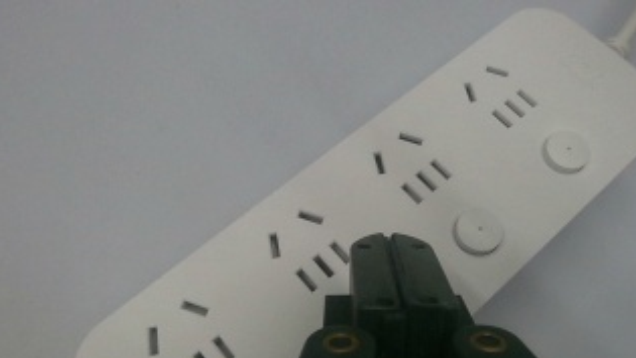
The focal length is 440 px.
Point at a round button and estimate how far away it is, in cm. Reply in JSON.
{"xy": [479, 231], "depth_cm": 12.9}
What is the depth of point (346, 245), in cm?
12.8
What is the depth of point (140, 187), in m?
0.167
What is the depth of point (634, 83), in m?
0.149
